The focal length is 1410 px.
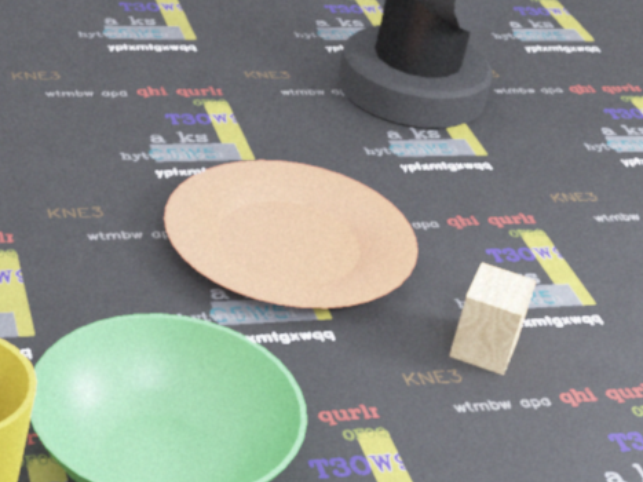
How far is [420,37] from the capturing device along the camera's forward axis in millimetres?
1136

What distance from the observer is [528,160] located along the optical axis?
1143mm

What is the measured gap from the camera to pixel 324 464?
81.1 cm

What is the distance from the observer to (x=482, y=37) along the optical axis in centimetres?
131.9

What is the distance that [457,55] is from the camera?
1159mm

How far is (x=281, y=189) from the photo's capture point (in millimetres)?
1030

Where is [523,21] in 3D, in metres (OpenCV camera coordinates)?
(0.193, -0.209, 1.364)

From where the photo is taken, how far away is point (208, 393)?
0.82 m

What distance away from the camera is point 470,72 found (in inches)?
46.33

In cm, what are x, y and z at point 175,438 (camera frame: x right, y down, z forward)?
(-8.3, 11.3, 80.1)

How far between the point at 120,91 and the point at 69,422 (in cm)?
40.8

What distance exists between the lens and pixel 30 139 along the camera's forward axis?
3.424 ft

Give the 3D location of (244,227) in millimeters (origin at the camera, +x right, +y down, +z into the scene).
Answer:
(-54, -9, 988)
